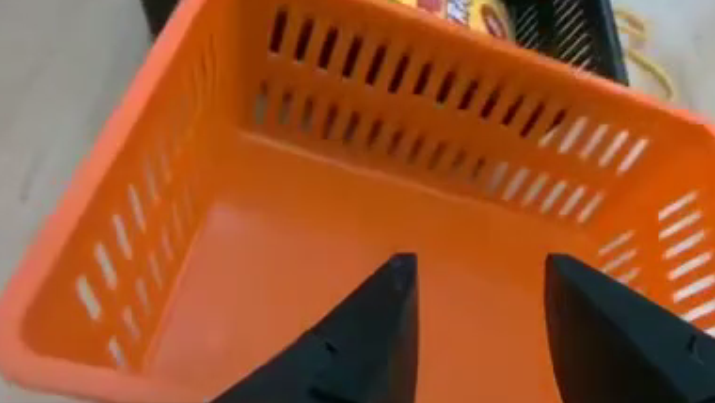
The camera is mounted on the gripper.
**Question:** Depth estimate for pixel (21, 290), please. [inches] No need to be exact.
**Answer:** 4 inches.

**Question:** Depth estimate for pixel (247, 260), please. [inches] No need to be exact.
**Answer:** 7 inches.

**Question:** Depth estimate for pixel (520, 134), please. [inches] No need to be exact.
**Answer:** 7 inches.

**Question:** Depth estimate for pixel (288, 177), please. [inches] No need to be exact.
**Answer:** 7 inches.

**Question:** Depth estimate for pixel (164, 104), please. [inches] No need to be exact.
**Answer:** 5 inches.

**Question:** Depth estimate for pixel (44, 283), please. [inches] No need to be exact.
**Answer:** 4 inches.

